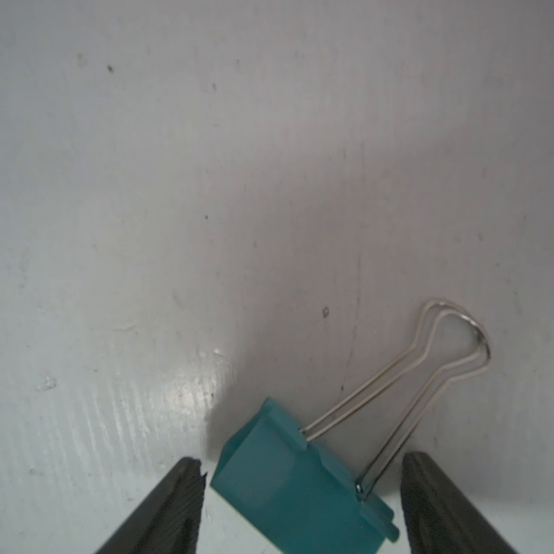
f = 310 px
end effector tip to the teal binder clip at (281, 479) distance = 0.01 meters
